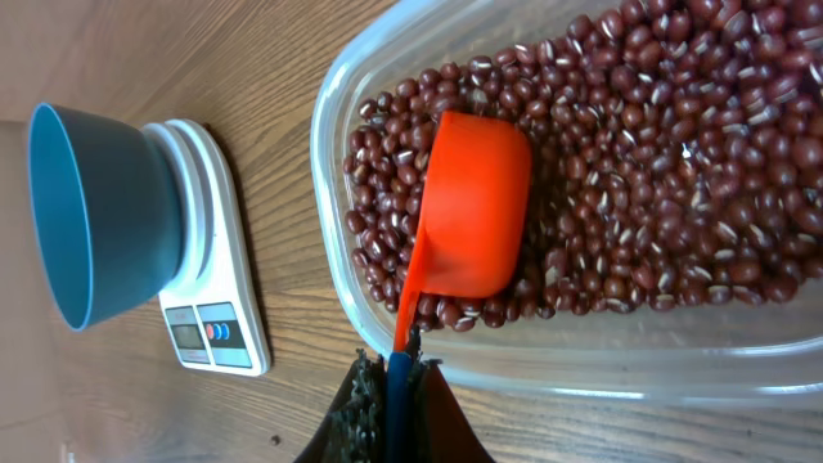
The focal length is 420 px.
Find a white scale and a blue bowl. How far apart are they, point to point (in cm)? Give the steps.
White scale: pixel (207, 297), depth ~ 34.0 cm
Blue bowl: pixel (100, 180), depth ~ 26.0 cm
Difference across the image ~ 9.1 cm
Depth difference = 34.0 - 26.0 = 8.0 cm
Distance = sqrt(difference across the image**2 + depth difference**2) = sqrt(9.1**2 + 8.0**2) = 12.1 cm
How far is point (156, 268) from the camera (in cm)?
30.0
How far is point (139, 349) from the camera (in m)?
0.531
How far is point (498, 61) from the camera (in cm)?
13.9
